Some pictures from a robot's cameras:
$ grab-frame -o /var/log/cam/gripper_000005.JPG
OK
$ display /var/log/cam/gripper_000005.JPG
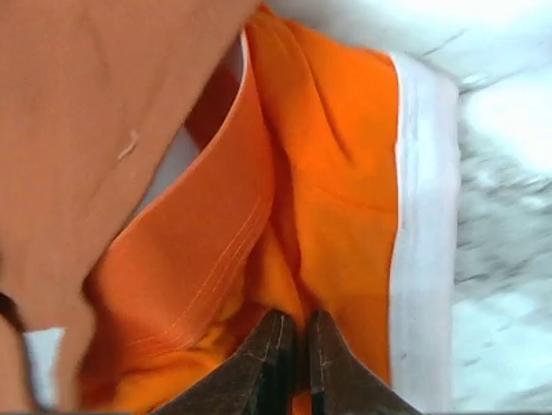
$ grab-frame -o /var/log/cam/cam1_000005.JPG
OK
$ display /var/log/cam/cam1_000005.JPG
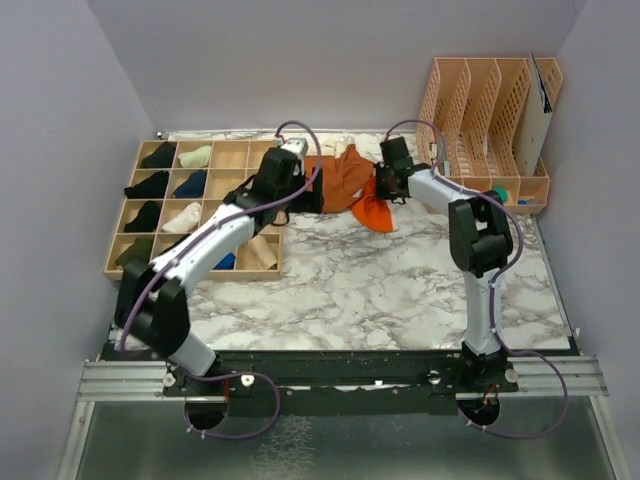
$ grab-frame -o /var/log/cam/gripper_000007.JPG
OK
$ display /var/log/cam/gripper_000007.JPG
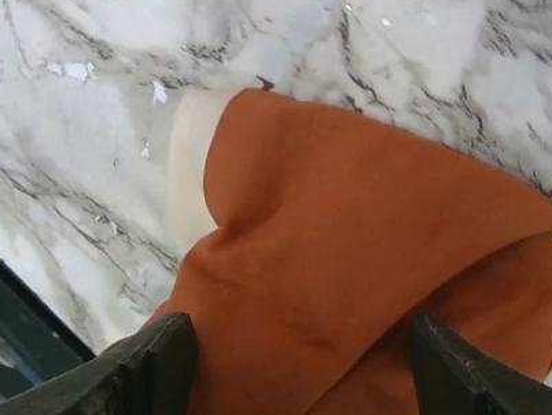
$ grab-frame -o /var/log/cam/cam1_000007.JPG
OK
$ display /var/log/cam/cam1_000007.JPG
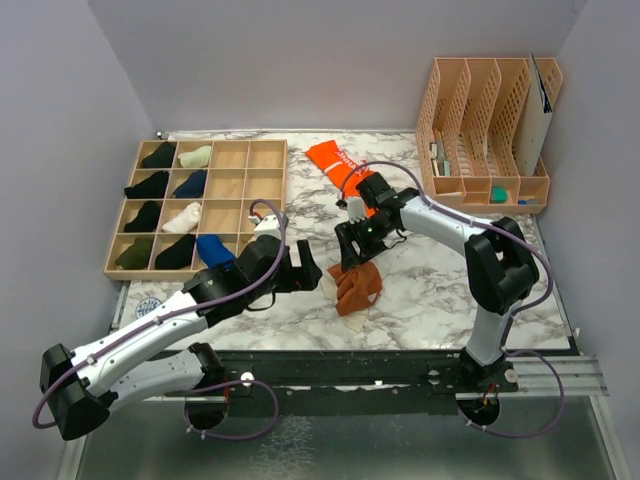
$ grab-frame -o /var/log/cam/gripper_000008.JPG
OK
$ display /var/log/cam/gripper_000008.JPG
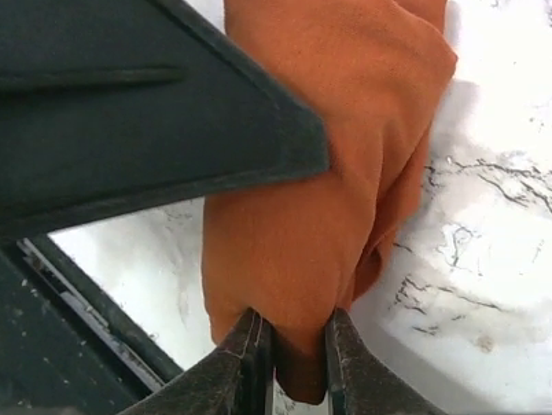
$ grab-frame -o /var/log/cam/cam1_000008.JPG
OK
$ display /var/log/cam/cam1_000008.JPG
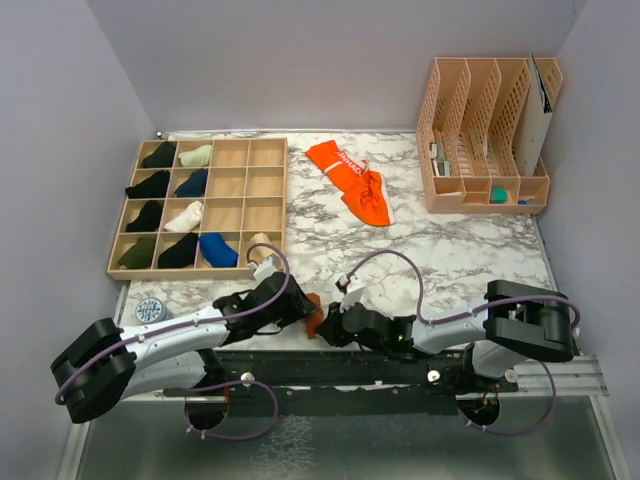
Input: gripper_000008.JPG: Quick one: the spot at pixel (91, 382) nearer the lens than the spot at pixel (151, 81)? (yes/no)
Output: no
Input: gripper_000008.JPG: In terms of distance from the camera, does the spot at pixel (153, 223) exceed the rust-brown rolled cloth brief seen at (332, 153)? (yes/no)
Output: yes
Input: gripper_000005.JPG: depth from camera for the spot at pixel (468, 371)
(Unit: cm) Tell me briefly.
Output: Somewhere near 15 cm.
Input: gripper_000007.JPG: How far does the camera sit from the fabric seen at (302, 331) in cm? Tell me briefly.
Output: That's 15 cm.
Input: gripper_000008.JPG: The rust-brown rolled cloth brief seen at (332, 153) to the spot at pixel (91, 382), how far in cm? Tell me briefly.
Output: It comes to 15 cm.
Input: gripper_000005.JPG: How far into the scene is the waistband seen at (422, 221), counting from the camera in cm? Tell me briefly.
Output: That's 13 cm.
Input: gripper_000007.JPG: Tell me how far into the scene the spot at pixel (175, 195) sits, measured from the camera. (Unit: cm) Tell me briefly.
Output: It's about 22 cm away.
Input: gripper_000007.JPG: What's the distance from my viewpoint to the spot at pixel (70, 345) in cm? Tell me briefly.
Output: It's about 33 cm away.
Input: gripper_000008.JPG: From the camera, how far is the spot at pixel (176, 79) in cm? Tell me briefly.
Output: About 11 cm from the camera.
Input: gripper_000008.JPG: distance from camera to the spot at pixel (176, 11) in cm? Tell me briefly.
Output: Roughly 10 cm.
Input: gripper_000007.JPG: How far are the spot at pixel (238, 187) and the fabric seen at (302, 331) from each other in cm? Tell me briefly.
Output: They're about 5 cm apart.
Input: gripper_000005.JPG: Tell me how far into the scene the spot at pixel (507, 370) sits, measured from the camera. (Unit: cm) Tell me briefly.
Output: Roughly 15 cm.
